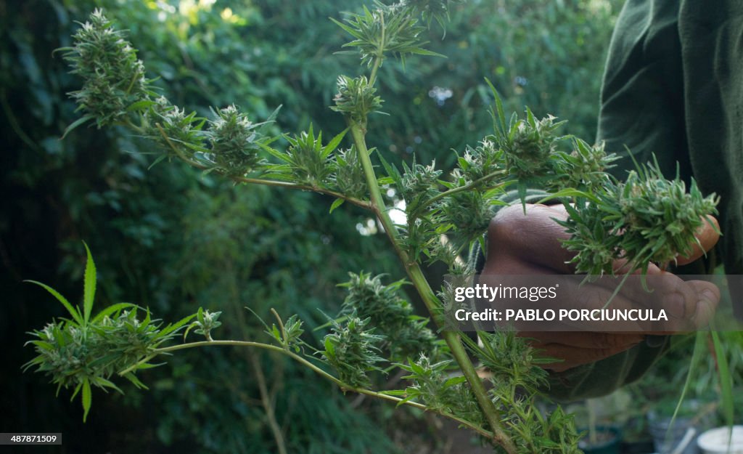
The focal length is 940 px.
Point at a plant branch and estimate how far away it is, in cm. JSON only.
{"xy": [323, 375], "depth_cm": 57.9}
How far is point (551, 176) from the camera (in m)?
0.521
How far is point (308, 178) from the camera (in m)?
0.595
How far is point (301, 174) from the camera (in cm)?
59.7
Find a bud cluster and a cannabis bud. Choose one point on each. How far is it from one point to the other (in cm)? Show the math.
Bud cluster: at (105, 70), depth ~ 60.2 cm
Cannabis bud: at (636, 221), depth ~ 48.0 cm
Offset across the image ~ 32.0 cm
Depth offset = 60.2 - 48.0 = 12.2 cm
Straight-line distance = sqrt(offset across the image**2 + depth offset**2) = sqrt(32.0**2 + 12.2**2) = 34.2 cm
